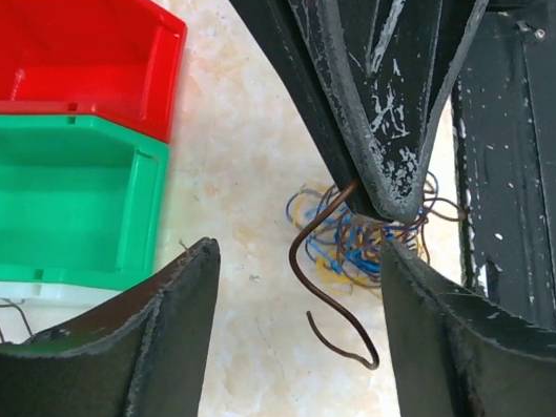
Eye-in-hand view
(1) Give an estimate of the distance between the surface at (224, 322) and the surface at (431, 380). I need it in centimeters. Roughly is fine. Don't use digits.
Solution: Twenty-nine centimetres
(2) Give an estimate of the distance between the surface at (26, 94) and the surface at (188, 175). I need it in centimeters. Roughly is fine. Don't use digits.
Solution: Eighteen centimetres
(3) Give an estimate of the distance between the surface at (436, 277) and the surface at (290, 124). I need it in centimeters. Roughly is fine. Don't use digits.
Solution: Thirty-one centimetres
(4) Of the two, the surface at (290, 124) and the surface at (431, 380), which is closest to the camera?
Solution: The surface at (431, 380)
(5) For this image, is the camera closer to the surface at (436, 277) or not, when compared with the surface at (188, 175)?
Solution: Yes
